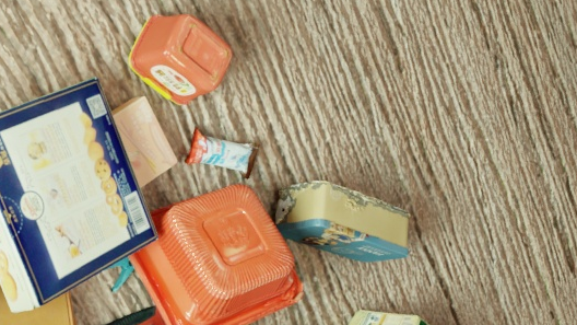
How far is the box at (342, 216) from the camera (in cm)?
124.7
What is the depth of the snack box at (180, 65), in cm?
110.3
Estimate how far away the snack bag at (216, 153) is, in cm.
117.0
